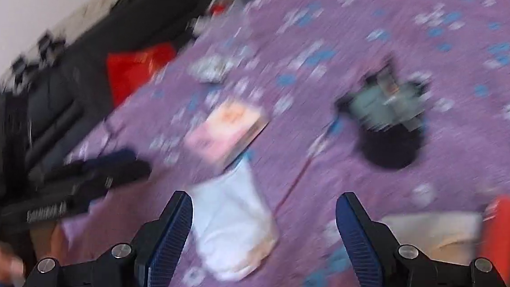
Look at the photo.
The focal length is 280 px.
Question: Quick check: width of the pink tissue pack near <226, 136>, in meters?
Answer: I'd put it at 0.081 m.

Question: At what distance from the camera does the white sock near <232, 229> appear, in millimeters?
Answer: Approximately 190 mm.

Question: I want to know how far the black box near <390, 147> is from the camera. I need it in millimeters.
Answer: 195 mm from the camera.

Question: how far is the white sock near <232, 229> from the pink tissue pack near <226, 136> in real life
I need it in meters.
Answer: approx 0.111 m

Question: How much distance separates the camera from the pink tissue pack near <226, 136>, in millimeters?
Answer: That's 281 mm.

